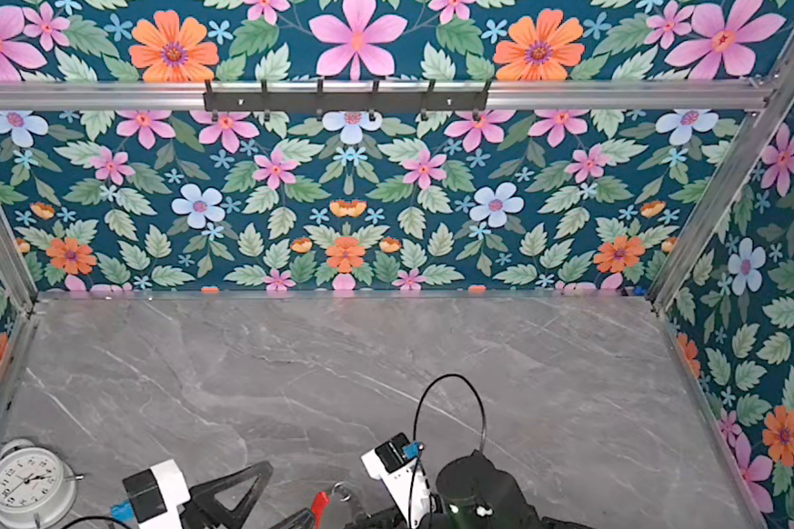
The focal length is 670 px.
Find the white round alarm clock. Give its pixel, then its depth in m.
(27, 485), 0.945 m
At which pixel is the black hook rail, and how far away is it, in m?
(265, 101), 0.940 m
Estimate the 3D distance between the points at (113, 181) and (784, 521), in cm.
114.1
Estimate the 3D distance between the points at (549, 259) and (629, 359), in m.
0.225
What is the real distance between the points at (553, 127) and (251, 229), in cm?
51.3
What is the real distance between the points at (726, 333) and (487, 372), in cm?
39.1
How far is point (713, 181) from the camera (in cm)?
107.3
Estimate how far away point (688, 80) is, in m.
0.947
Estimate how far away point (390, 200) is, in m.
1.119
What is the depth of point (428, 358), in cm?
114.6
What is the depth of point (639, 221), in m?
1.149
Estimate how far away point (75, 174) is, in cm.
107.1
